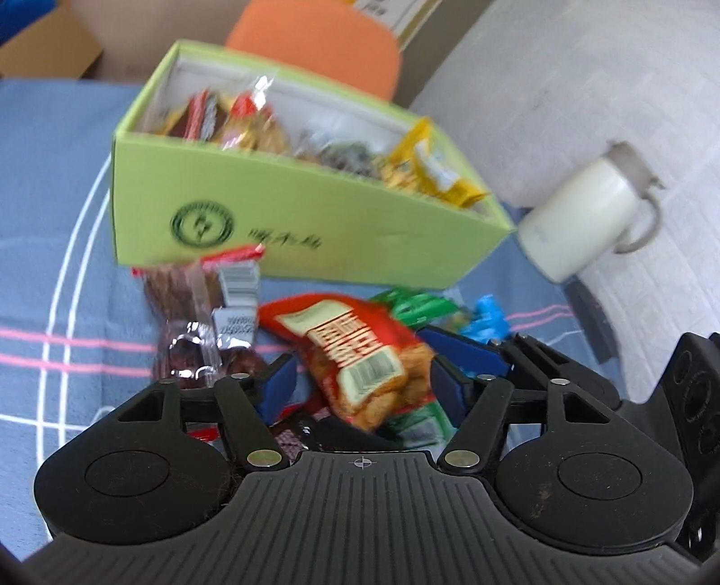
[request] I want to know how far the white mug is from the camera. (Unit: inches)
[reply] 16.9
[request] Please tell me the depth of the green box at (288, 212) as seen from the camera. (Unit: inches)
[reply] 7.0
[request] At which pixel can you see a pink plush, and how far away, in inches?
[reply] not found
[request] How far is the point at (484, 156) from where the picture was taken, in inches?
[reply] 29.9
